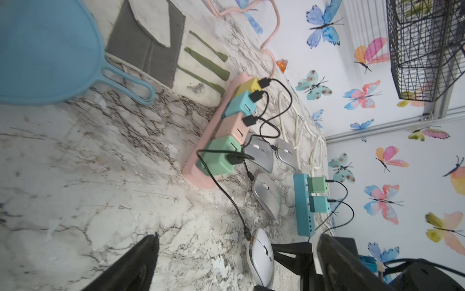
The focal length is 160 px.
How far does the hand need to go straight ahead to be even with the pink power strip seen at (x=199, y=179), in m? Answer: approximately 0.108 m
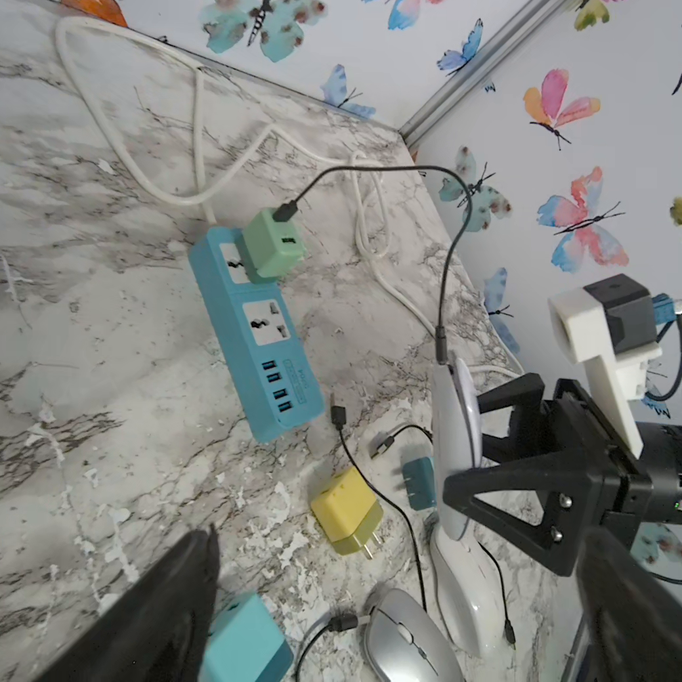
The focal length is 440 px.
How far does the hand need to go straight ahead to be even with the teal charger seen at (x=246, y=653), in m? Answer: approximately 0.070 m
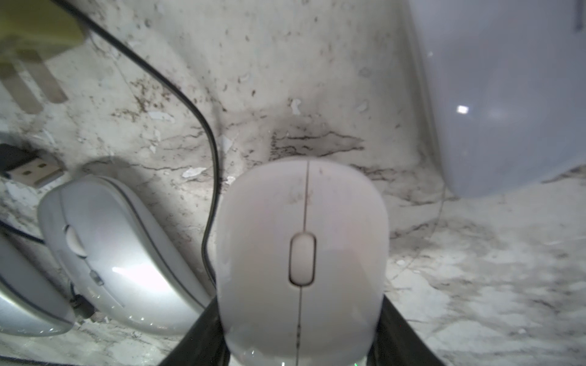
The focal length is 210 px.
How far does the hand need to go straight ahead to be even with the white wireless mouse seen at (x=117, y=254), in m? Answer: approximately 0.008 m
